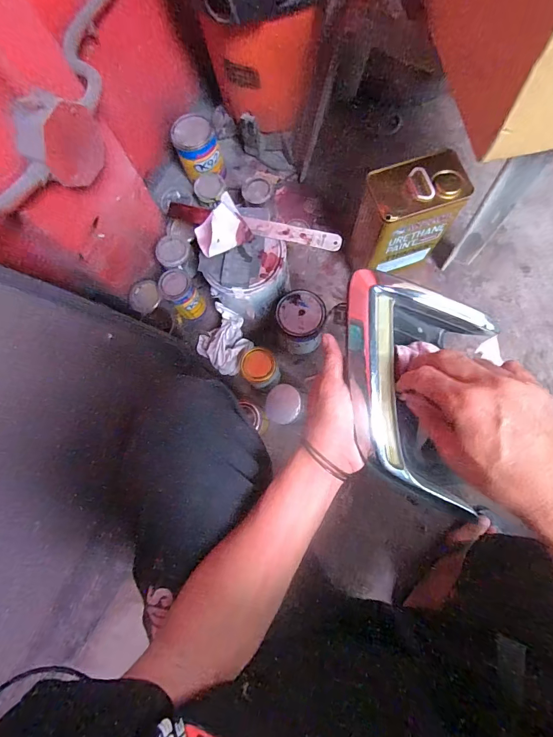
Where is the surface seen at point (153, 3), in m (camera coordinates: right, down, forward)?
(-0.262, -0.781, 0.756)

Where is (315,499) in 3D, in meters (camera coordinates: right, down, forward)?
(0.039, 0.131, 0.356)

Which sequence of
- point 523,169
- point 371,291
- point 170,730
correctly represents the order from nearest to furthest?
point 170,730
point 371,291
point 523,169

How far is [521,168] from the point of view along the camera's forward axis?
602mm

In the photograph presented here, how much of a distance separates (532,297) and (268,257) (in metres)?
0.618

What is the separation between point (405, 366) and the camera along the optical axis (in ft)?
1.182

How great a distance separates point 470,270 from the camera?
84.1cm

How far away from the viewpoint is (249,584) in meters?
0.324

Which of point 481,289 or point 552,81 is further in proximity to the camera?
point 481,289

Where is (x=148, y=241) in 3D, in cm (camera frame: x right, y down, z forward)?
(-28.2, -28.2, 78.5)

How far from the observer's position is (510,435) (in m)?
0.257

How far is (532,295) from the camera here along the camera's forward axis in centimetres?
80.9

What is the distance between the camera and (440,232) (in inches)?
27.66

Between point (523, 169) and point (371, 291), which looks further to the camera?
point (523, 169)

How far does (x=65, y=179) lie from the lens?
1.666ft

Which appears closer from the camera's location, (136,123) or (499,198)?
(499,198)

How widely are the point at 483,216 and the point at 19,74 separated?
2.567 ft

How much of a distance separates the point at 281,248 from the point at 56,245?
384 mm

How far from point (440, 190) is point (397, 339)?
0.385 m

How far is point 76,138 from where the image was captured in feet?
1.657

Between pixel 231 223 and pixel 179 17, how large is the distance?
61.3cm

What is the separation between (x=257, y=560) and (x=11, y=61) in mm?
644

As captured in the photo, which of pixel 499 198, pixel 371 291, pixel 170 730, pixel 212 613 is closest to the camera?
pixel 170 730
